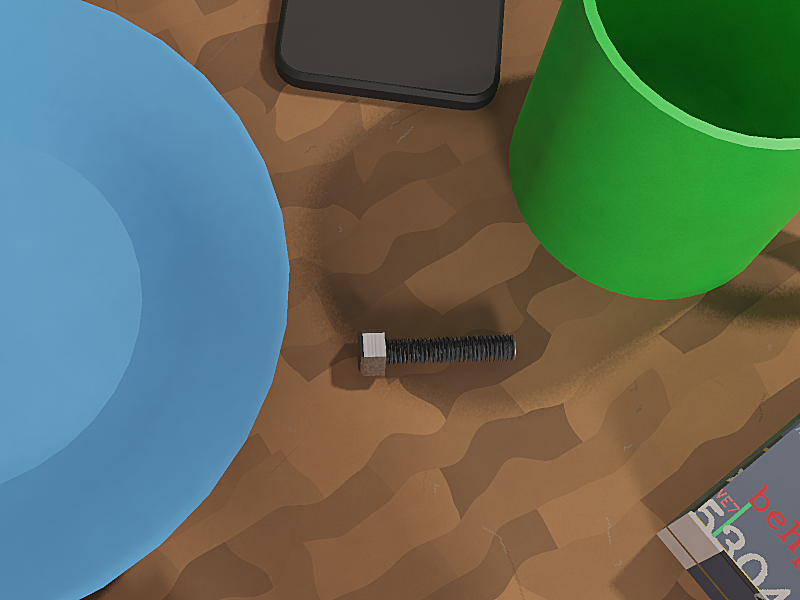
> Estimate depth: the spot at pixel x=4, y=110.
35.7 centimetres
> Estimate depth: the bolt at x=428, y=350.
34.0 centimetres
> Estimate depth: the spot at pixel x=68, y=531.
30.4 centimetres
